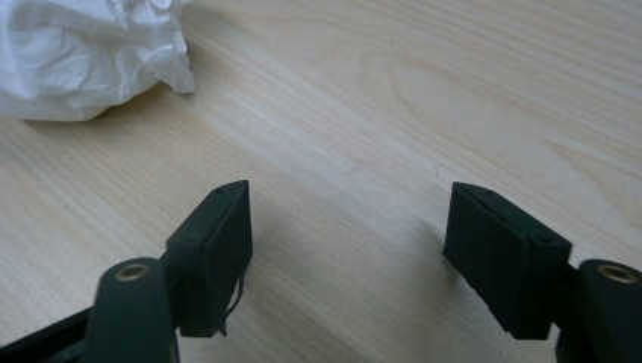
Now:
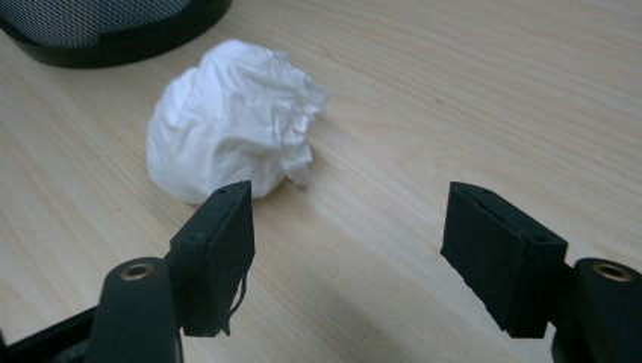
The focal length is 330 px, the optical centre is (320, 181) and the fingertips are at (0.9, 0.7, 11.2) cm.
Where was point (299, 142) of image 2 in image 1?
[160, 23]
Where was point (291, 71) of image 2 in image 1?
out of view
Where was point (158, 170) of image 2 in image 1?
out of view
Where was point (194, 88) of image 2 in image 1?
out of view
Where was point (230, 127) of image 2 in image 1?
out of view
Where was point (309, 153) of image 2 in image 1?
[182, 42]
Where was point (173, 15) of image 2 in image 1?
out of view
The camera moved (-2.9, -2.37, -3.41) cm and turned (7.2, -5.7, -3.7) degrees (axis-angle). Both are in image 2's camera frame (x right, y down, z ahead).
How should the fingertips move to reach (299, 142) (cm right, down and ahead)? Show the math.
In image 1: (160, 23)
Lens distortion: small
With the camera's turn undone = (160, 23) rotated by (-7.2, 5.7, 3.7) degrees = (214, 68)
Parallax in x = 214 - 299 = -85 px
Pixels from centre = 214 - 320 = -106 px
Depth = (focal length * move right - pixels from centre * move ahead) / parallax = (330 * (-2.9) - (-106) * (-3.41)) / (-85) = (-957 - 361.46) / (-85) = -1318.46 / (-85) = 15.5 cm
Right of the camera = (x - centre x) * depth / focal length = (299 - 320) * 15.5 / 330 = -1.0 cm
Down from the camera = (y - centre y) * depth / focal length = (142 - 181) * 15.5 / 330 = -1.8 cm
From the fingertips = (right, down, depth) - fingertips = (-1.0, -1.8, 15.5) - (0.9, 0.7, 11.2) = (-1.9, -2.5, 4.3) cm
Between the fingers? no
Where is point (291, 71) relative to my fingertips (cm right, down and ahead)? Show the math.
In image 1: out of view, so can't triangulate
Depth ≈ 16.2 cm
Right of the camera = (x - centre x) * depth / focal length = (291 - 320) * 16.2 / 330 = -1.4 cm
Down from the camera = (y - centre y) * depth / focal length = (71 - 181) * 16.2 / 330 = -5.4 cm
From the fingertips = (right, down, depth) - fingertips = (-1.4, -5.4, 16.2) - (0.9, 0.7, 11.2) = (-2.3, -6.1, 5.0) cm
Between the fingers? no
